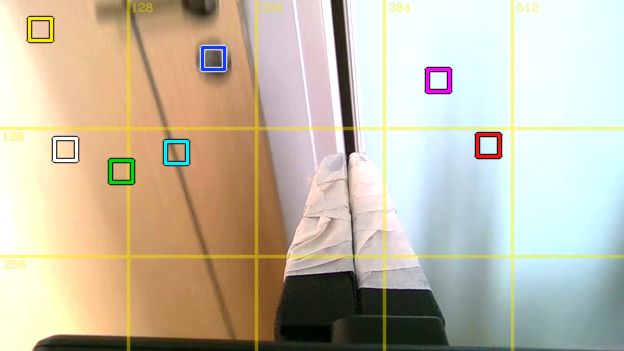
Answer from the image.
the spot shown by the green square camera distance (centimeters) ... 60.7
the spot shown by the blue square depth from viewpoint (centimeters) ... 53.1
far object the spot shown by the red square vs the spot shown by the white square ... spot shown by the red square
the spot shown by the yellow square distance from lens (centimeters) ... 52.2
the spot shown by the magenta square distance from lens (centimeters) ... 64.9
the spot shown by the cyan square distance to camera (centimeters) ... 58.8
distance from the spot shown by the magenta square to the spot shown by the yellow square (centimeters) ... 71.2
